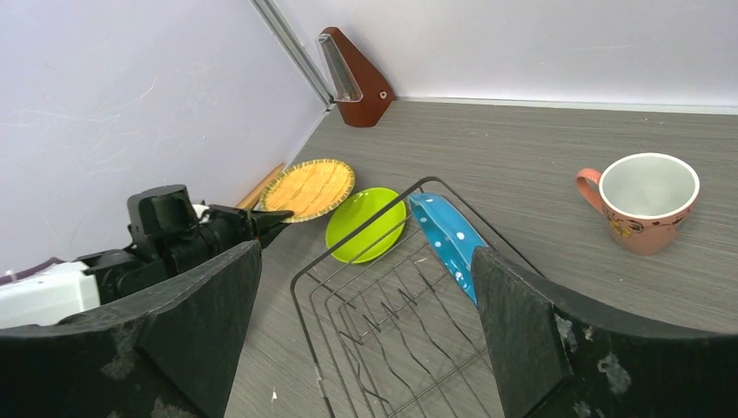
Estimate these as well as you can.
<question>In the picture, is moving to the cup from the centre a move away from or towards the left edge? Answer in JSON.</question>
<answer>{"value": "away from"}</answer>
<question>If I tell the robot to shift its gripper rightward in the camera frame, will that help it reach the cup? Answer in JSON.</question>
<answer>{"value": "yes"}</answer>
